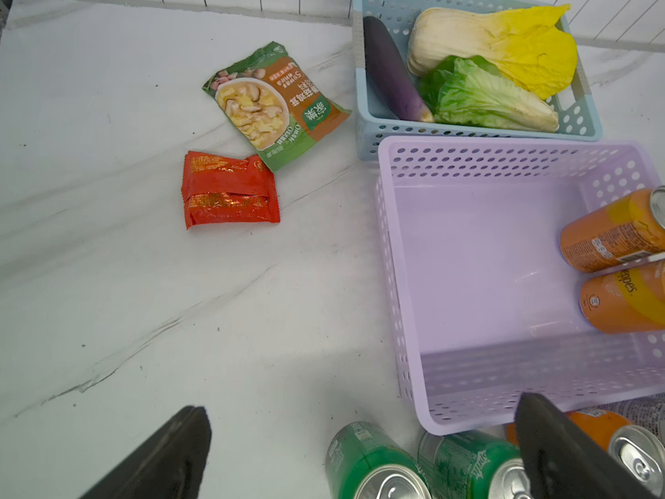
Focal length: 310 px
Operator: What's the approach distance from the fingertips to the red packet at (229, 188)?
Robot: Something like 25.1 centimetres.
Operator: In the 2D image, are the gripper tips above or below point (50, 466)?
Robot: The gripper tips appear above point (50, 466) in the 2D image.
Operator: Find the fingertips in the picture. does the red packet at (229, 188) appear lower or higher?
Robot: In the picture, the red packet at (229, 188) appears higher than the fingertips.
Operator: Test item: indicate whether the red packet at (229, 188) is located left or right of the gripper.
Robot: Left for the red packet at (229, 188).
